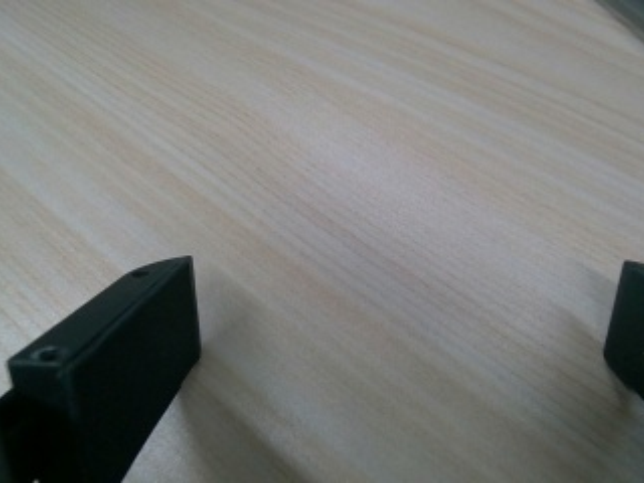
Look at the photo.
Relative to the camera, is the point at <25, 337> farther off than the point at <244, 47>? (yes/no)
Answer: no
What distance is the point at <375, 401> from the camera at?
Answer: 9.2 cm
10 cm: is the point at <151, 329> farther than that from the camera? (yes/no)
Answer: no
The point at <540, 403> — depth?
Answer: 8.9 cm
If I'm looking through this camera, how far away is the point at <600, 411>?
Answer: 8.8 cm
